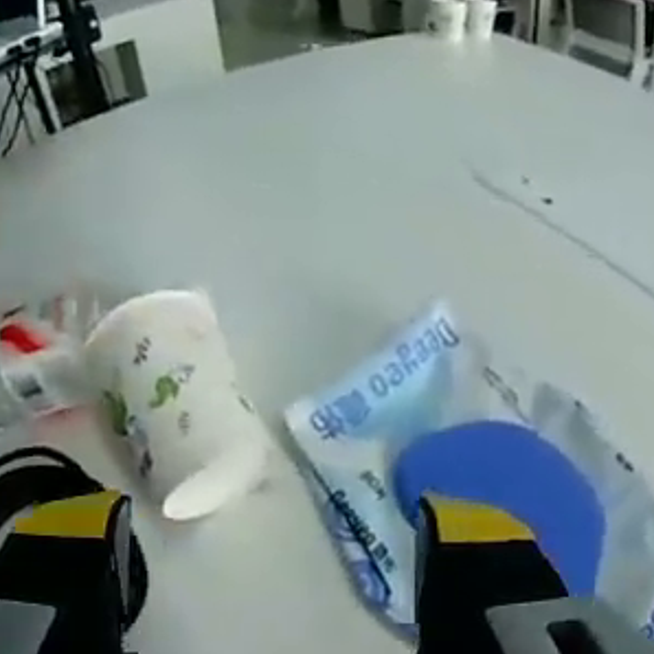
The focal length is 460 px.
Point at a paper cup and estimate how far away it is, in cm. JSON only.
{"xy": [159, 354], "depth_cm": 18.1}
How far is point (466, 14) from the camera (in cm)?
71.3
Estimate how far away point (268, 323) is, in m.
0.271
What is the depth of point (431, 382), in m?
0.215
